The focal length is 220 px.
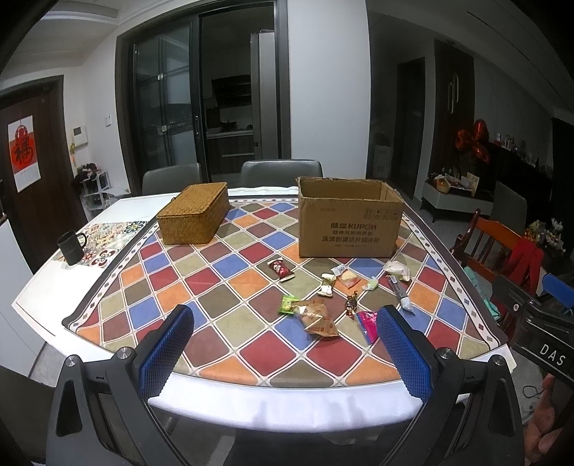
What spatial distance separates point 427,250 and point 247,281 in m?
0.484

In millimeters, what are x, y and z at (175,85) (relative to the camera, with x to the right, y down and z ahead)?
(-922, -1259, 1383)

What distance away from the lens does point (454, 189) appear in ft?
6.422

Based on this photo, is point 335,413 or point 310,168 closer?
point 335,413

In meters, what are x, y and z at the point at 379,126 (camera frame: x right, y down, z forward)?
(1.615, -1.891, 3.327)

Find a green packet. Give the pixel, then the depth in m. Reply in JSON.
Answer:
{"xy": [287, 305], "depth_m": 0.375}

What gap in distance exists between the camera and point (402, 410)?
0.200 metres

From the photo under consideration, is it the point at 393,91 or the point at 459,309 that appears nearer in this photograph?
the point at 459,309

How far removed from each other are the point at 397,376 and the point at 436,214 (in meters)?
2.588

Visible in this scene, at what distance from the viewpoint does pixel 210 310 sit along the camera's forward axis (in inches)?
14.92

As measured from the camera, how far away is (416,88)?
2210 millimetres

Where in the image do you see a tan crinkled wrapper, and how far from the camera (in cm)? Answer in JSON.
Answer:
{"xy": [318, 317], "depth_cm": 32.4}

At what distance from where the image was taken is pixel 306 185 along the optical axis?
56.7cm

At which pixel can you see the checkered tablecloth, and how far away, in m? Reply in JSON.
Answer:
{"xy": [222, 287], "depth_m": 0.433}

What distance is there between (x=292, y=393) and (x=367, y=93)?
5.711 ft

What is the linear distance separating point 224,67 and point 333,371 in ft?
13.140

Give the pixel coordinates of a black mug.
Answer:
(70,247)

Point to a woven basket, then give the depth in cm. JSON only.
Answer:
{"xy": [196, 216], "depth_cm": 53.4}

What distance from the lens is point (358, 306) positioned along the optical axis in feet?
1.257

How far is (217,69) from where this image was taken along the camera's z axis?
9.178ft

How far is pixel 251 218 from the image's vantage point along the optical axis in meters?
0.696

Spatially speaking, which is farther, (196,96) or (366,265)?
(196,96)
